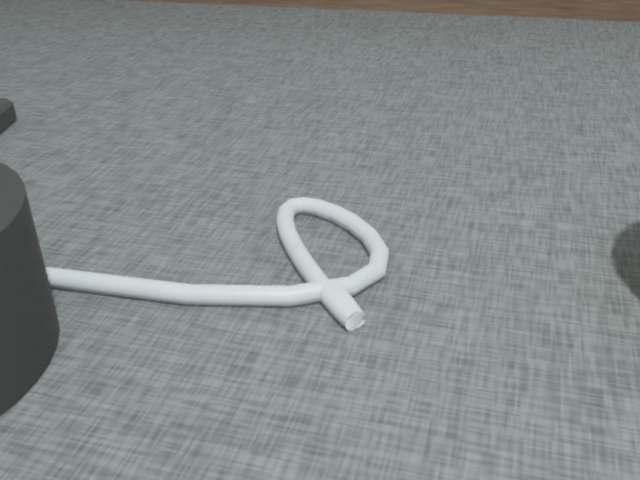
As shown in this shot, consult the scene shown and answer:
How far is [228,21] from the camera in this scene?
0.59 meters

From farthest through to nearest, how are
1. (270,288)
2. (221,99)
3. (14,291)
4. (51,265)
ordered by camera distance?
(221,99), (51,265), (270,288), (14,291)

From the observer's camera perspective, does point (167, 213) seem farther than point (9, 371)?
Yes

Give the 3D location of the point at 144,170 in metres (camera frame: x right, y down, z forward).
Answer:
(-0.081, -0.032, 0.331)

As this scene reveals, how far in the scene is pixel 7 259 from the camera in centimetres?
18.6

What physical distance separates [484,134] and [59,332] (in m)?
0.23

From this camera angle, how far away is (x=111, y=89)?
0.44m

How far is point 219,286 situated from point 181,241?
0.154ft

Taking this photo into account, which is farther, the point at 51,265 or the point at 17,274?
the point at 51,265

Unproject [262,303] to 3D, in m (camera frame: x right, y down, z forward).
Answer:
(-0.019, 0.021, 0.232)

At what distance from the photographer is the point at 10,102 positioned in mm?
385

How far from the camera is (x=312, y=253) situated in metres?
0.26

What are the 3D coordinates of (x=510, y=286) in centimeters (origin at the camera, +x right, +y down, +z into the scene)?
(6.5, 1.6, 24.2)

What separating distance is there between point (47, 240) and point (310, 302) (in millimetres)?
113

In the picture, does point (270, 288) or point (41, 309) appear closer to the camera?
point (41, 309)

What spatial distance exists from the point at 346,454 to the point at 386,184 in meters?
0.16

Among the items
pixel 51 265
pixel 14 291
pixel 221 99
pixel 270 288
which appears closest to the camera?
pixel 14 291

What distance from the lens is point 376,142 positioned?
1.164 feet

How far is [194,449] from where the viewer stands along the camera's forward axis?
0.18 m

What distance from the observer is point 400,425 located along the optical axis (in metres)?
0.19

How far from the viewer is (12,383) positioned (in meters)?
0.19

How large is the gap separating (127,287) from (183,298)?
20mm

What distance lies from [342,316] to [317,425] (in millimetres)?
42
